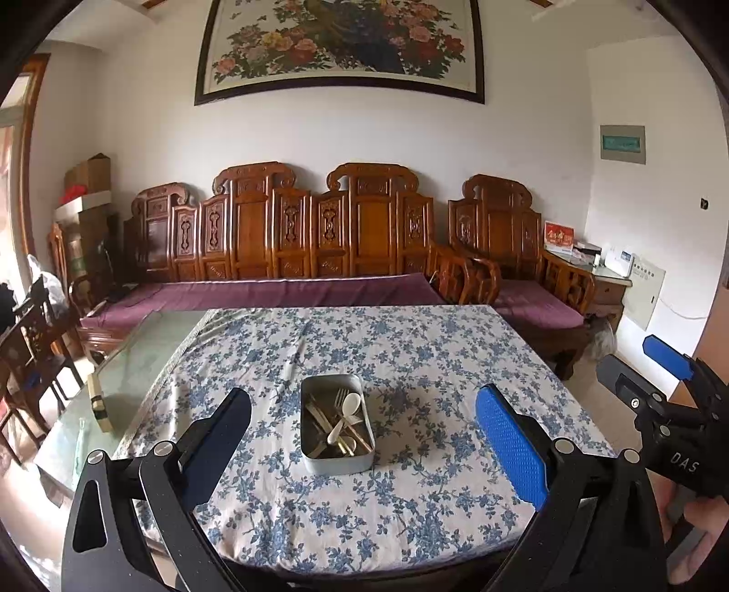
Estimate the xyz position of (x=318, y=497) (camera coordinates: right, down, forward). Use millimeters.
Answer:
(-73, 300, 372)

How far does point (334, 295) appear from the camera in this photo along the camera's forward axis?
4.391ft

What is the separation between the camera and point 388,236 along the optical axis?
1.554 meters

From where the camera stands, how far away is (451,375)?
26.05 inches

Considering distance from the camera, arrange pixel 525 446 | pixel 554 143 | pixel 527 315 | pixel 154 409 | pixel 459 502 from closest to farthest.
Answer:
pixel 525 446
pixel 459 502
pixel 154 409
pixel 527 315
pixel 554 143

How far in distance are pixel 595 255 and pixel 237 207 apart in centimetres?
243.4

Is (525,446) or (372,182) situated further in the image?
(372,182)

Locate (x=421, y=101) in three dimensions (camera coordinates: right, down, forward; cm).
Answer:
(34.2, -124.2, 130.4)

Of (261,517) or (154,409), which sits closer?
(261,517)

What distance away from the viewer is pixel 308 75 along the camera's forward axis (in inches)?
46.47

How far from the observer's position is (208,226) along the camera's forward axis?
1.461 m

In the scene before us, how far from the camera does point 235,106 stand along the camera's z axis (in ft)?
4.033

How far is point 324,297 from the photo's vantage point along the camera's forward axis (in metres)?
1.310

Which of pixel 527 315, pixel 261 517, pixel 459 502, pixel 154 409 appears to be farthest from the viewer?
pixel 527 315

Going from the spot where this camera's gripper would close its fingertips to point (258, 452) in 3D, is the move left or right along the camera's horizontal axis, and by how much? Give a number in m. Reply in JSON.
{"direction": "left", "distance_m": 0.194}

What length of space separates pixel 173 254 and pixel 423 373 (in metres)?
1.667

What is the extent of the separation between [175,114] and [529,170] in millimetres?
2387

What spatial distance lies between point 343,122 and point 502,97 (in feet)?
3.535

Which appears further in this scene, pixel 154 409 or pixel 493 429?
pixel 154 409

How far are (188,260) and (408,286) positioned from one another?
134.2 cm

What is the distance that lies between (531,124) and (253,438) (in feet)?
7.252

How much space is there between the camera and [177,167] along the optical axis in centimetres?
133.7

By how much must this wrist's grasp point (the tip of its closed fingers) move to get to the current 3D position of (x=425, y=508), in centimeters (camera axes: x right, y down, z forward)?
(9.8, 27.9, 22.5)

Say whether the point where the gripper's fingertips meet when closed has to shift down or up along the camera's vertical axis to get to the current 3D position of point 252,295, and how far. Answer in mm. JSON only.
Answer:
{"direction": "up", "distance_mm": 106}

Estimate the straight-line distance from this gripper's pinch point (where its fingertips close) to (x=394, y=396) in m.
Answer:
0.495

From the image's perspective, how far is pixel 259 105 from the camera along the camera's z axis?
1.250 meters

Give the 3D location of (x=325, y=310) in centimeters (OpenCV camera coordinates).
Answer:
(-13.0, 0.3, 95.5)
